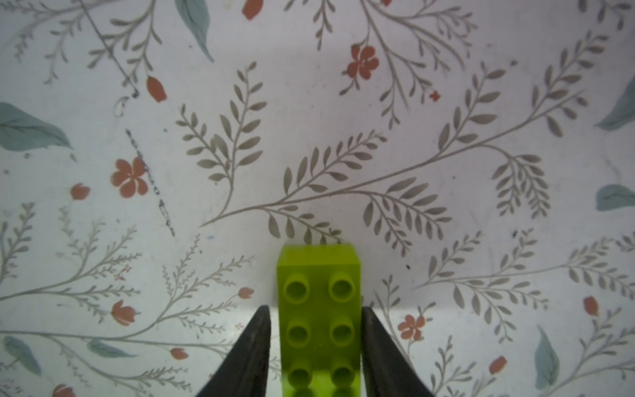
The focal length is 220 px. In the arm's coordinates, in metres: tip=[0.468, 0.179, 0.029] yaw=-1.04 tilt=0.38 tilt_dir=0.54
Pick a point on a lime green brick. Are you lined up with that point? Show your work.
Lime green brick: pixel (318, 270)
Going straight down, the gripper lands at: (316, 320)
Offset right in the picture ~ 0.001 m
Offset up in the picture ~ 0.025 m
Picture right, in the arm's axes = (cos(yaw), sin(yaw)) = (cos(-1.04), sin(-1.04)) = (0.506, -0.862)
Picture up, in the arm's axes = (-sin(yaw), cos(yaw)) = (0.862, 0.506)
Move = offset right * picture right + offset up * picture up = 0.001 * (0.506, -0.862) + 0.025 * (0.862, 0.506) = (0.022, 0.012) m
New position = tip + move = (0.468, 0.179) + (0.022, 0.012) = (0.490, 0.191) m
Length of the move = sqrt(0.022**2 + 0.012**2) = 0.025 m
Lined up (within 0.02 m)? 0.025 >= 0.02, so no
